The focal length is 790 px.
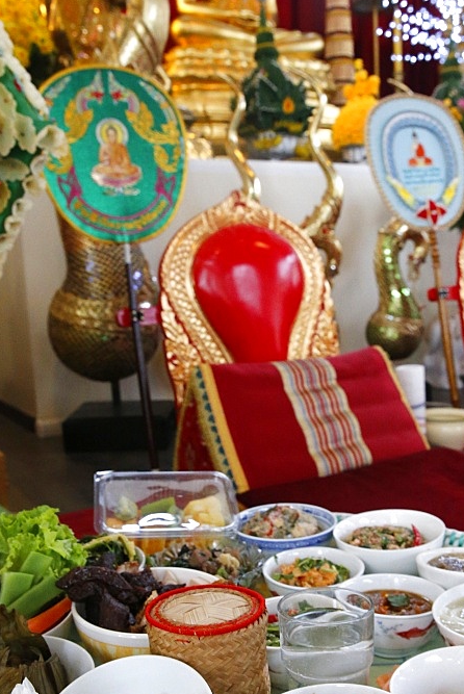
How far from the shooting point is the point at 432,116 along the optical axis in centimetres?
290

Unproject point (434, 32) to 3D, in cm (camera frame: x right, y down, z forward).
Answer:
(175, -271, 686)

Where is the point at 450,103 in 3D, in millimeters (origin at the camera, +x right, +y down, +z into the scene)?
(1053, -1167, 3791)

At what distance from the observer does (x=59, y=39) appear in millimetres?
3740

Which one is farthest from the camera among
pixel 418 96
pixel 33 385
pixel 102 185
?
pixel 33 385

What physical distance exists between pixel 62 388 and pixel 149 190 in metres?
1.56

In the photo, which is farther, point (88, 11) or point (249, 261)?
point (88, 11)

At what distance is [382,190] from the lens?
8.94ft

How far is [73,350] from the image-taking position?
3117 mm

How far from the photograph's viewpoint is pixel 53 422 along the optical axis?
11.2ft

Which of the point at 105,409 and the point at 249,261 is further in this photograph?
the point at 105,409

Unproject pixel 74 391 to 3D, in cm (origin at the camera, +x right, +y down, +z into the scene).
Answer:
(-70, 20, 350)

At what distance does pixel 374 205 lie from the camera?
4158 millimetres

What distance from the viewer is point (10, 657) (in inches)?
30.0

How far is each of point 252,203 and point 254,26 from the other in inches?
112

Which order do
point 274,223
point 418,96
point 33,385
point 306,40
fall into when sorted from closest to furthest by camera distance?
point 274,223 < point 418,96 < point 33,385 < point 306,40

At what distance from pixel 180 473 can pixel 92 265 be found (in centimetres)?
191

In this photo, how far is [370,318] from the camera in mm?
3731

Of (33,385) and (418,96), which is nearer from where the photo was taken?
(418,96)

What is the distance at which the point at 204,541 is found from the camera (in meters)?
1.12

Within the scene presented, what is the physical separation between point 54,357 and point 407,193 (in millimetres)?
1643

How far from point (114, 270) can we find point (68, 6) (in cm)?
138

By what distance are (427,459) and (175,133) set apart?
1117 millimetres
